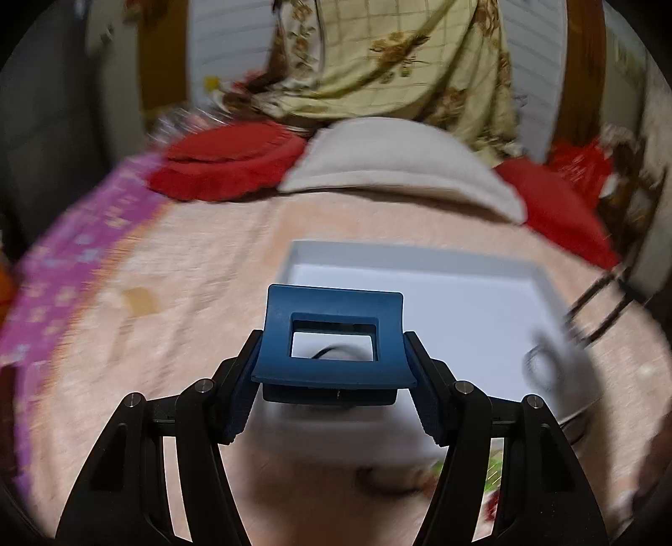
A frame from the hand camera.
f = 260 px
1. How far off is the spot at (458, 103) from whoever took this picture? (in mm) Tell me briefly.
708 mm or so.
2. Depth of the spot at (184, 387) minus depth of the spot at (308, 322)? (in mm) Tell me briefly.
The spot at (184, 387) is 54 mm farther back.
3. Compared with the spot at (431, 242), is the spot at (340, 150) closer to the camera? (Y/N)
N
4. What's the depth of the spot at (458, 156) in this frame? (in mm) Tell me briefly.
I'd say 380 mm.
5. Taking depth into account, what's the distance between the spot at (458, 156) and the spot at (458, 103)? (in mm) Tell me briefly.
Close to 582 mm.
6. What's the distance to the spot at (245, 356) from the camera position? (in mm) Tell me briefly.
The camera is 93 mm from the spot at (245, 356).
